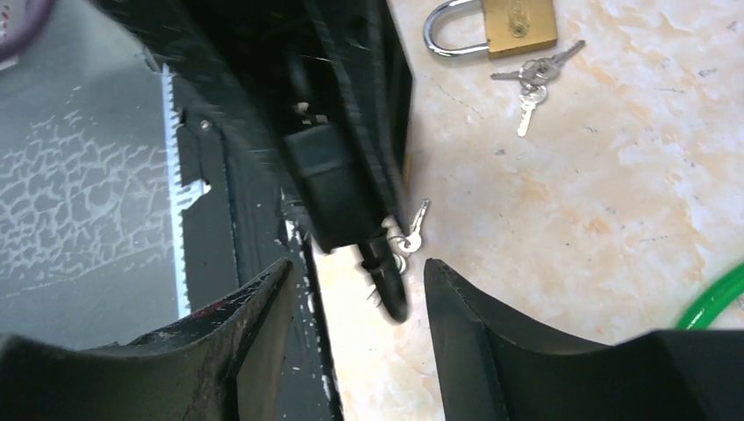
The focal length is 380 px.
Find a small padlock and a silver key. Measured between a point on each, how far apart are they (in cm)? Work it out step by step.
Small padlock: pixel (520, 19), depth: about 29.2 cm
Silver key: pixel (531, 98), depth: about 28.8 cm
Offset across the image: about 6.3 cm
Depth offset = 29.2 - 28.8 = 0.4 cm
Distance = sqrt(offset across the image^2 + depth offset^2) = sqrt(6.3^2 + 0.4^2) = 6.3 cm
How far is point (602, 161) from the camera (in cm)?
26.5
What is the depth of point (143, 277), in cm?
35.4
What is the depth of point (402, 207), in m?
0.153
